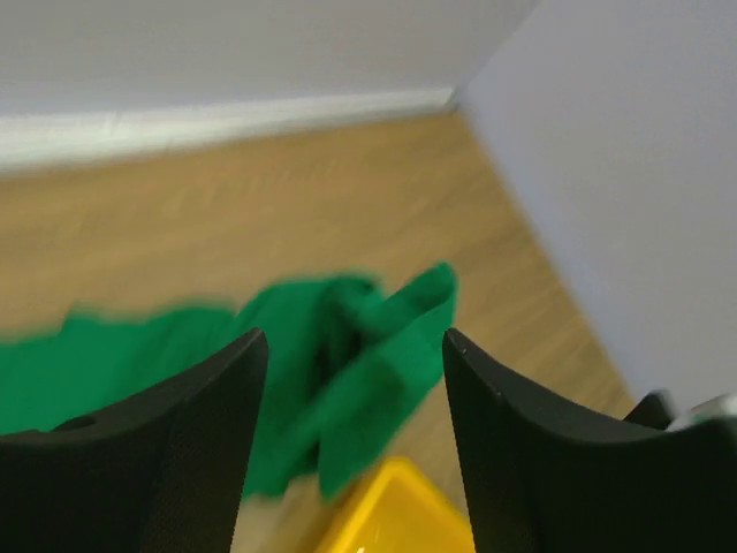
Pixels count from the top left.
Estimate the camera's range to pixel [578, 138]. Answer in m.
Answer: I'd estimate 0.668 meters.
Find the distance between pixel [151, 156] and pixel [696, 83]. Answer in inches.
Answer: Approximately 25.3 inches.
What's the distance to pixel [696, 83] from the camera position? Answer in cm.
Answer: Close to 54.8 centimeters.
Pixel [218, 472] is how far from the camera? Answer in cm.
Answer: 10.3 centimeters.
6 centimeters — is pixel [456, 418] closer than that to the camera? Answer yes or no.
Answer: No.
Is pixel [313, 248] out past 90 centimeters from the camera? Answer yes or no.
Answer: No.
